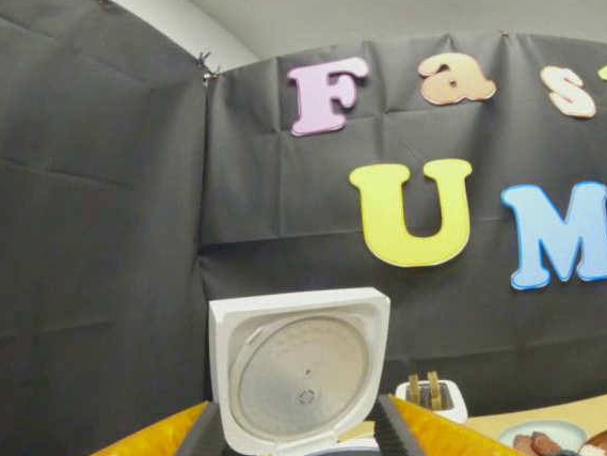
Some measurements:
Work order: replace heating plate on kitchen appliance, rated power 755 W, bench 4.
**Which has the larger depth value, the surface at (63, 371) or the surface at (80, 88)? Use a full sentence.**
Of the surface at (63, 371) and the surface at (80, 88), the one with the larger depth is the surface at (80, 88).

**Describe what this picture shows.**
A white appliance with its lid open stands between two orange gripper fingers, near a toaster and a plate of food, in front of a black backdrop with colourful cutout letters.

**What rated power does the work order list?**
755 W

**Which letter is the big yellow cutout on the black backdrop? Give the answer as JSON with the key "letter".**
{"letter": "U"}

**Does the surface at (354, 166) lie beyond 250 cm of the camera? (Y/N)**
N.

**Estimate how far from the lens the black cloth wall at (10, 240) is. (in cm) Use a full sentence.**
The camera is separated from the black cloth wall at (10, 240) by 53.8 cm.

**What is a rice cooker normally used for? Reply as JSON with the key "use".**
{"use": "cooking rice"}

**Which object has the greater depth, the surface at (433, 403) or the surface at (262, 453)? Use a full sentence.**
From the camera's viewpoint, the farther of the surface at (433, 403) and the surface at (262, 453) is the surface at (433, 403).

